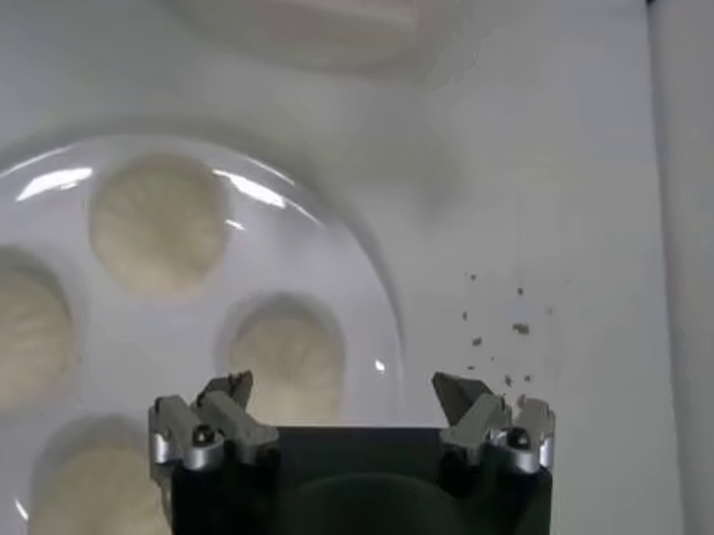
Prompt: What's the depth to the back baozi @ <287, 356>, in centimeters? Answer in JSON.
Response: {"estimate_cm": 31.7}

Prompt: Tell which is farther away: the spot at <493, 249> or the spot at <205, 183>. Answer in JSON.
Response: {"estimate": "spot at <493, 249>"}

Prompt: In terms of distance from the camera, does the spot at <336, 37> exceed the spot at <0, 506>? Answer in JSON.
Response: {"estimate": true}

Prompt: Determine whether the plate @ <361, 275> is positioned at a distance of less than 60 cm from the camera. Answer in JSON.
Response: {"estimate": true}

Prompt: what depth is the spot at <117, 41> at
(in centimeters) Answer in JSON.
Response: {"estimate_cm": 31.0}

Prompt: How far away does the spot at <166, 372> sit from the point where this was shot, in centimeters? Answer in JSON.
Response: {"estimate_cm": 29.4}

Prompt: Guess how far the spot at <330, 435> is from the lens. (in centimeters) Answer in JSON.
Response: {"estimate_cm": 15.9}

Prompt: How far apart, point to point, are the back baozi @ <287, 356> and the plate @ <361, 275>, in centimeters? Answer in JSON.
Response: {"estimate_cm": 7.4}

